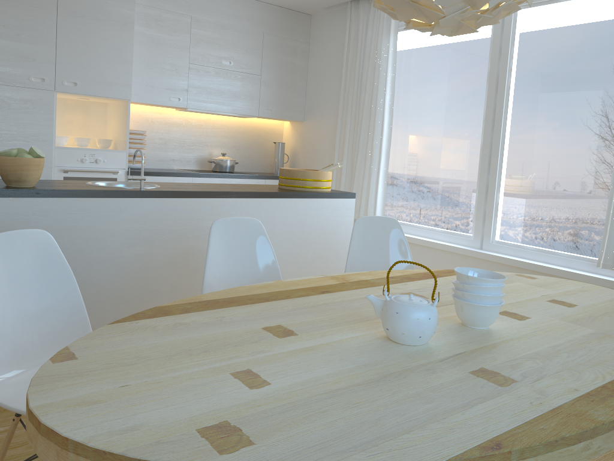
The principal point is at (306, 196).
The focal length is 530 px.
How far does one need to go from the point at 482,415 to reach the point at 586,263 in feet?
9.68

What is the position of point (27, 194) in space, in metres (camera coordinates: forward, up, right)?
(2.45, 0.01, -1.29)

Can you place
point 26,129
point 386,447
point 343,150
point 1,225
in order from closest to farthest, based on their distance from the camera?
point 386,447 < point 1,225 < point 26,129 < point 343,150

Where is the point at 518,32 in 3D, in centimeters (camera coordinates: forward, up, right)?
(397, 123, 158)

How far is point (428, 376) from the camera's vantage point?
1182 millimetres

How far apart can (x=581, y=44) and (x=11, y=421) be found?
3.93m

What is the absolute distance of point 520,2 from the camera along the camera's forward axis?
5.14ft

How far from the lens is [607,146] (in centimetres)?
347

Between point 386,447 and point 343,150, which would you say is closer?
point 386,447

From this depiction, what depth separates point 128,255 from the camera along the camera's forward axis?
2.77 meters

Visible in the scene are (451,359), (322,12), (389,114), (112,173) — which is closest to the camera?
(451,359)

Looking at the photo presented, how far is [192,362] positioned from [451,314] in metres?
0.87

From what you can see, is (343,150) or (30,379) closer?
(30,379)

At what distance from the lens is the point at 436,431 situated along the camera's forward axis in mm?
944

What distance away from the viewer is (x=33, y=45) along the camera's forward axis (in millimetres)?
3996

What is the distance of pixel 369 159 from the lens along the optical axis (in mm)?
4938

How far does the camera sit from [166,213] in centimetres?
288

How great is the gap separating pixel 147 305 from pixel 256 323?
62.8 inches

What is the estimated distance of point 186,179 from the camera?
4.87m

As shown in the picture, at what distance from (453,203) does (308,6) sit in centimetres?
257

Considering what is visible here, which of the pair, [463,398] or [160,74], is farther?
[160,74]

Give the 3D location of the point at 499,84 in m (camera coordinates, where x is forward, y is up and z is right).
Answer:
(4.05, 0.85, 1.47)

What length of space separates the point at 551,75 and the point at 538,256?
1292mm
